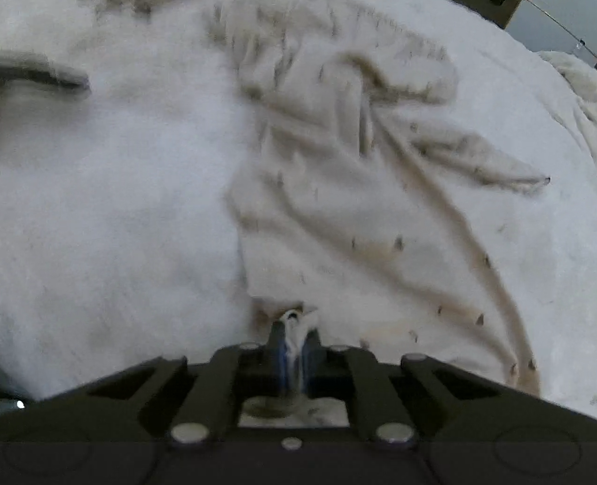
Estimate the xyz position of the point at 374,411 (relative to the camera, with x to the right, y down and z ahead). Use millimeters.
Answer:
(15, 34, 63)

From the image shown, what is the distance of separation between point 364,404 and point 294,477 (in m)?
0.03

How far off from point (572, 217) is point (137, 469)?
1.812 ft

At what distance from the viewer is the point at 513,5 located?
1220 mm

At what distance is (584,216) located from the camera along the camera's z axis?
0.41 m

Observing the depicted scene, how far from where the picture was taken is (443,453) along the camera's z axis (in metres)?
0.05

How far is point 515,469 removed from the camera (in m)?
0.04

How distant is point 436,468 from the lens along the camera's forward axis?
0.04m

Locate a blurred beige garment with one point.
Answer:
(360, 205)

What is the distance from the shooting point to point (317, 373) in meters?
0.09

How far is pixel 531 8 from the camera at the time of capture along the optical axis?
114.7cm

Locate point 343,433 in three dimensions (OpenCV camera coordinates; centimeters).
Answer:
(0.9, 3.7, 6.1)

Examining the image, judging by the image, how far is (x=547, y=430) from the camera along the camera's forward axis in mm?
45

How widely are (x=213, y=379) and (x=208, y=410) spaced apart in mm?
14
